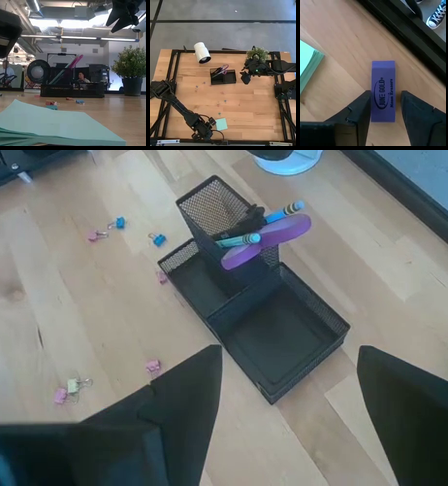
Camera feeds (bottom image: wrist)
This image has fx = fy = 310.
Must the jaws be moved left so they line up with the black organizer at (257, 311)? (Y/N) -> Y
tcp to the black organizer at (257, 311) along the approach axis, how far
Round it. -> ~10 inches
